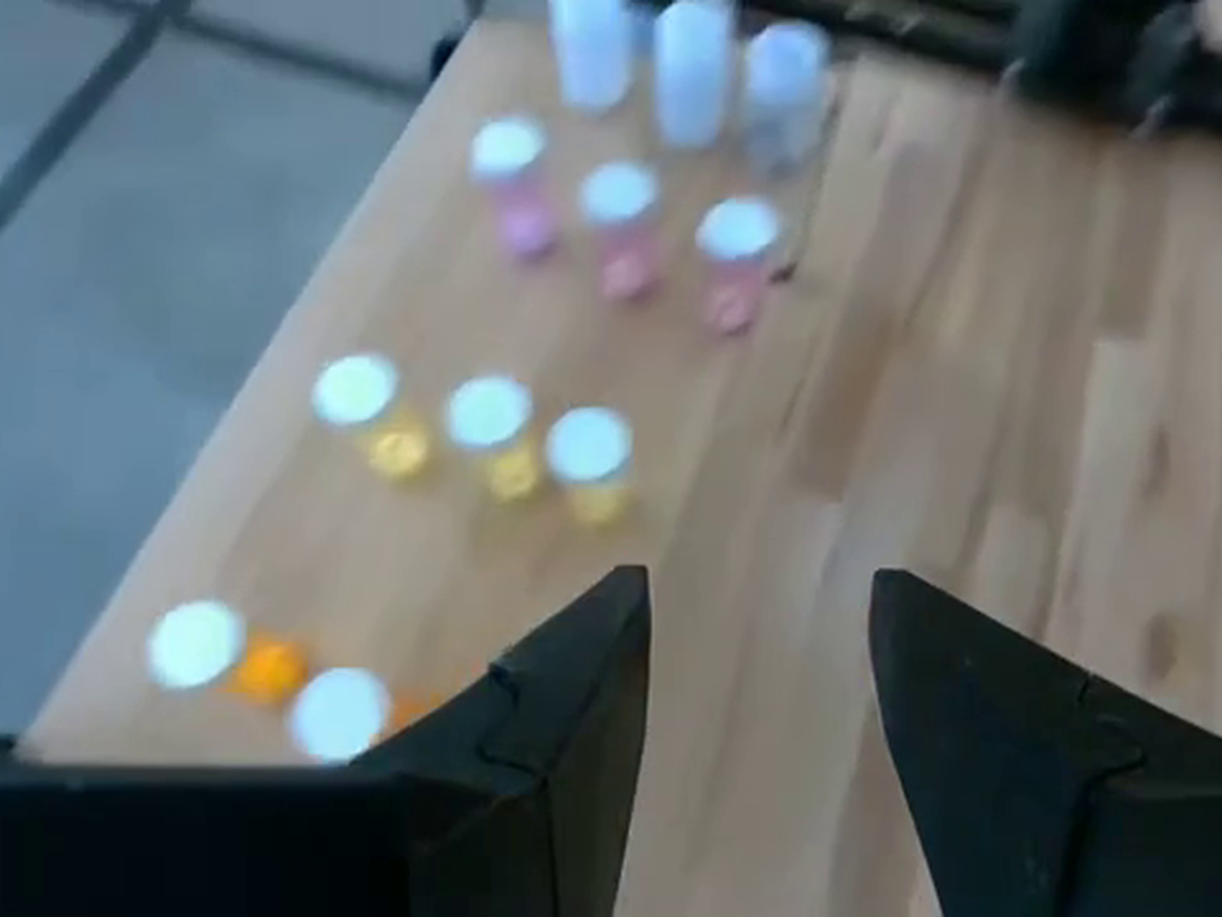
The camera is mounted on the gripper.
camera to the white cap at pixel (x=199, y=635) distance pls
Answer in cm.
Answer:
24.8 centimetres
Is the breadth of the white cap at pixel (x=199, y=635) smaller than 1.8 centimetres? Reply YES or NO.
Answer:
NO
